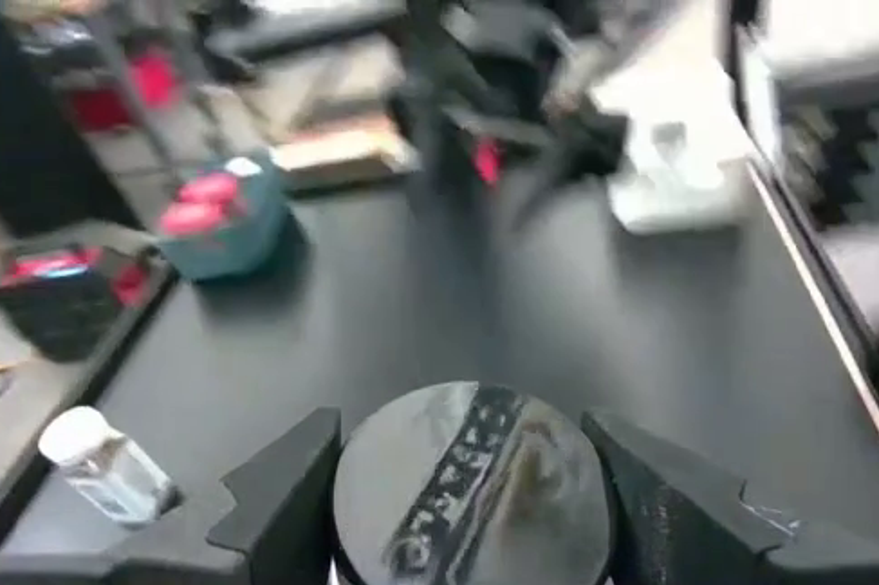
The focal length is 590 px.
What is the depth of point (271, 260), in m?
0.77
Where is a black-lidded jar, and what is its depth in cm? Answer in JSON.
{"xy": [475, 529], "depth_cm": 8.1}
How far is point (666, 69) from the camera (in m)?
0.69
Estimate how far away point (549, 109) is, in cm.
42.2
